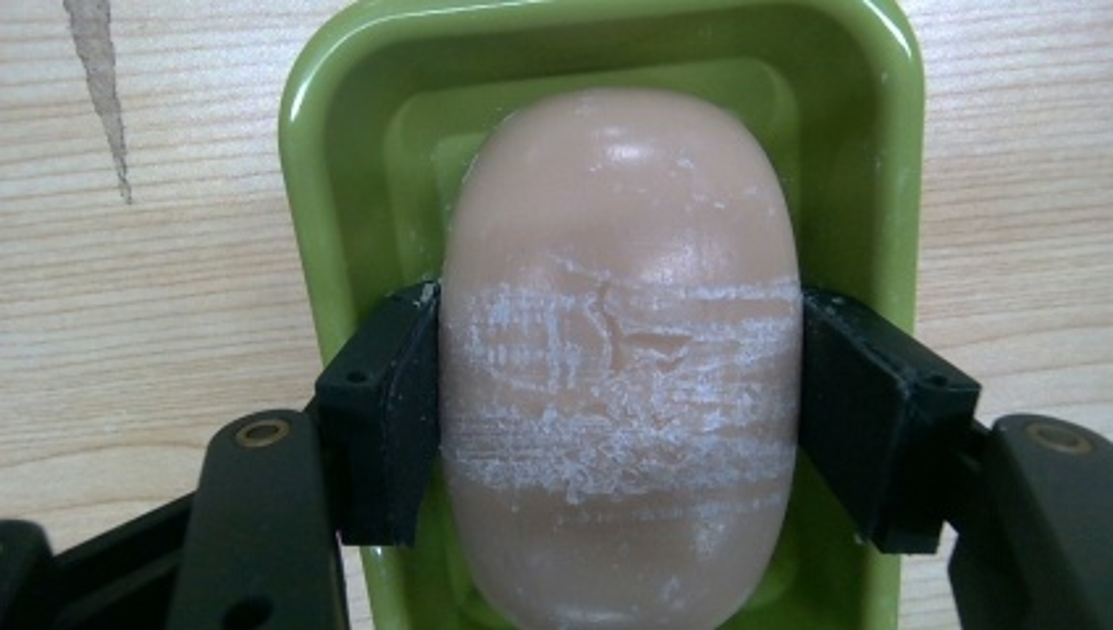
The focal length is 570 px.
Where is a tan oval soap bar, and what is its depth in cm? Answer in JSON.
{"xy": [620, 308], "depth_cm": 7.1}
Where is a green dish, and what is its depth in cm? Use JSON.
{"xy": [418, 69], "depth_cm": 9.0}
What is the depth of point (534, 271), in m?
0.072
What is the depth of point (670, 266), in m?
0.072
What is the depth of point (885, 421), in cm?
6.6
